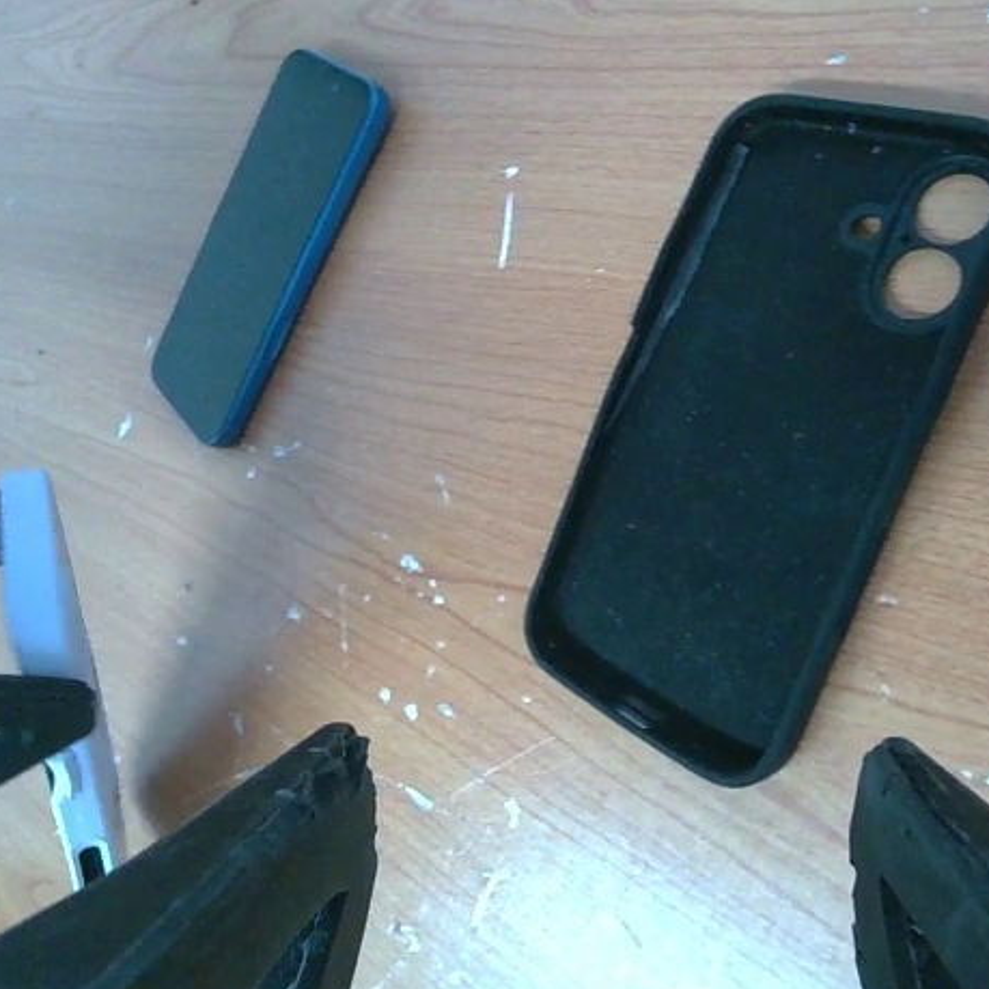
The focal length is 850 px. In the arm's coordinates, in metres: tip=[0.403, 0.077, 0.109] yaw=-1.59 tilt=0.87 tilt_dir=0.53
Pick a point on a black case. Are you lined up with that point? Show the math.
Black case: pixel (768, 414)
Going straight down, the gripper lands at: (871, 721)
Gap right in the picture ≈ -0.016 m
Gap up in the picture ≈ 0.068 m
Picture right, in the arm's axes = (cos(yaw), sin(yaw)) = (cos(-1.59), sin(-1.59)) = (-0.019, -1.000)
Picture up, in the arm's axes = (-sin(yaw), cos(yaw)) = (1.000, -0.019)
Move = gap right · picture right + gap up · picture up = -0.016 · (-0.019, -1.000) + 0.068 · (1.000, -0.019) = (0.068, 0.015) m
Target = tip + move = (0.403, 0.077) + (0.068, 0.015) = (0.471, 0.092) m
Length of the move = √(0.068² + 0.015²) = 0.070 m
Lined up (within 0.02 m)? 0.070 ≥ 0.02, so no
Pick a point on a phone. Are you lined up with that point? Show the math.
Phone: pixel (322, 123)
Going straight down, the gripper lands at: (871, 721)
Gap right in the picture ≈ -0.176 m
Gap up in the picture ≈ 0.203 m
Picture right, in the arm's axes = (cos(yaw), sin(yaw)) = (cos(-1.59), sin(-1.59)) = (-0.019, -1.000)
Picture up, in the arm's axes = (-sin(yaw), cos(yaw)) = (1.000, -0.019)
Move = gap right · picture right + gap up · picture up = -0.176 · (-0.019, -1.000) + 0.203 · (1.000, -0.019) = (0.206, 0.172) m
Target = tip + move = (0.403, 0.077) + (0.206, 0.172) = (0.609, 0.249) m
Length of the move = √(0.206² + 0.172²) = 0.268 m
Lined up (within 0.02 m)? 0.268 ≥ 0.02, so no
